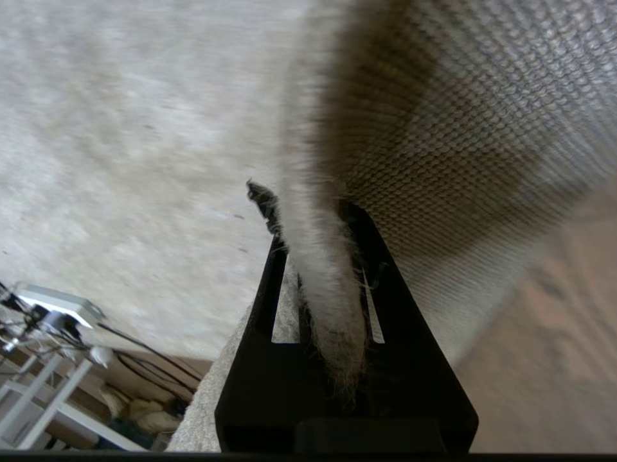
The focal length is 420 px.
dist the spot at (89,150) to the backing at pixel (486,128)?
A. 0.229 m
B. 0.724 m
C. 0.336 m
D. 0.493 m
Answer: C.
Which is the closer of the two, the backing at pixel (486,128) or the spot at (127,420)?
A. the spot at (127,420)
B. the backing at pixel (486,128)
Answer: B.
More than 0.25 m between the camera and the spot at (556,128)?
A. Yes
B. No
Answer: B.
